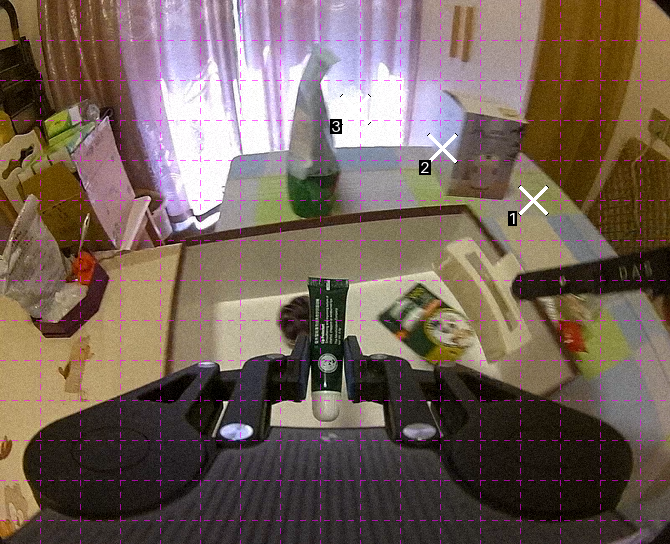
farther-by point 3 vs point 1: 84.1 cm
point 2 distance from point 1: 24.8 cm
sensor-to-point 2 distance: 56.9 cm
